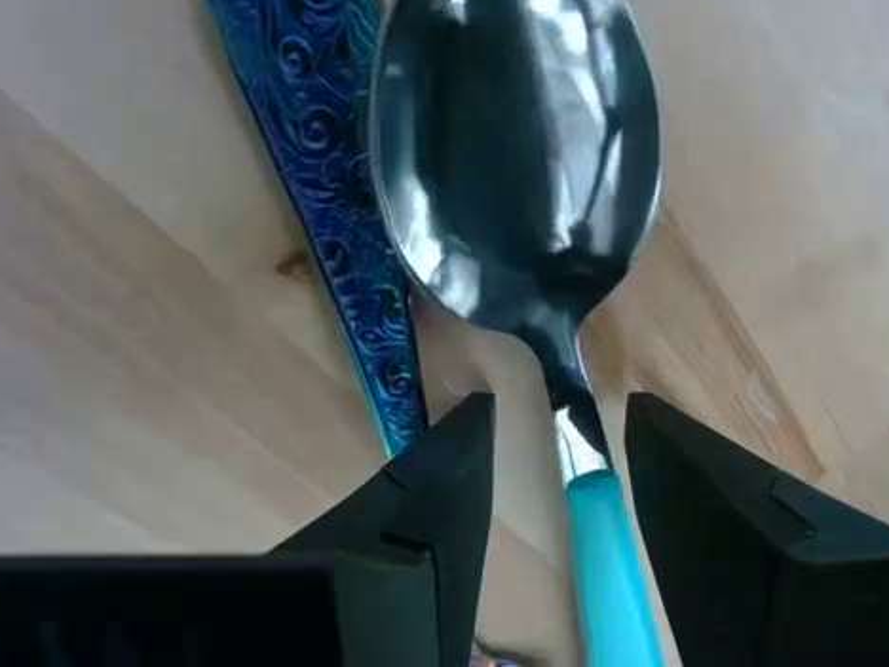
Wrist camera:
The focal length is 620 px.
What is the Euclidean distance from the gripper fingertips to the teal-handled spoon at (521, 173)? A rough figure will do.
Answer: 2 inches
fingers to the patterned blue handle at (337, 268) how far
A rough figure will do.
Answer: 2 inches
